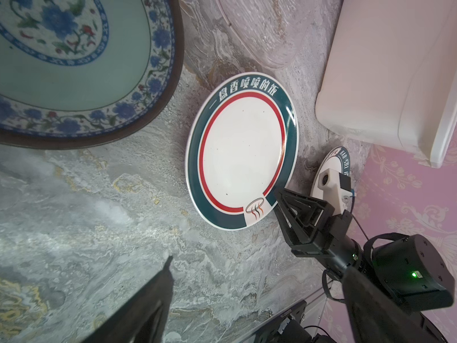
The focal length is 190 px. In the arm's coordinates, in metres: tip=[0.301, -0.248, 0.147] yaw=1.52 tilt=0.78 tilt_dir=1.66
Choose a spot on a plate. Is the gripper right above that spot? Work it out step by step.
Plate: pixel (241, 150)
Spot straight below the gripper: (156, 186)
Offset right in the picture: about 0.102 m
Offset up in the picture: about 0.013 m
Picture right, in the arm's axes = (cos(yaw), sin(yaw)) = (cos(1.52), sin(1.52)) = (0.051, 0.999)
Picture up, in the arm's axes = (-sin(yaw), cos(yaw)) = (-0.999, 0.051)
Move = offset right * picture right + offset up * picture up = 0.102 * (0.051, 0.999) + 0.013 * (-0.999, 0.051) = (-0.008, 0.103) m
Goal = tip + move = (0.301, -0.248) + (-0.008, 0.103) = (0.293, -0.145) m
Distance to move = sqrt((-0.008)^2 + 0.103^2) = 0.103 m
Lined up (within 0.02 m)? 0.103 >= 0.02, so no
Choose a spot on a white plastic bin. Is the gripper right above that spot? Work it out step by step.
White plastic bin: pixel (407, 47)
Spot straight below the gripper: (156, 186)
Offset right in the picture: about 0.287 m
Offset up in the picture: about 0.130 m
Picture right, in the arm's axes = (cos(yaw), sin(yaw)) = (cos(1.52), sin(1.52)) = (0.051, 0.999)
Picture up, in the arm's axes = (-sin(yaw), cos(yaw)) = (-0.999, 0.051)
Move = offset right * picture right + offset up * picture up = 0.287 * (0.051, 0.999) + 0.130 * (-0.999, 0.051) = (-0.115, 0.293) m
Goal = tip + move = (0.301, -0.248) + (-0.115, 0.293) = (0.186, 0.045) m
Distance to move = sqrt((-0.115)^2 + 0.293^2) = 0.315 m
Lined up (within 0.02 m)? 0.315 >= 0.02, so no
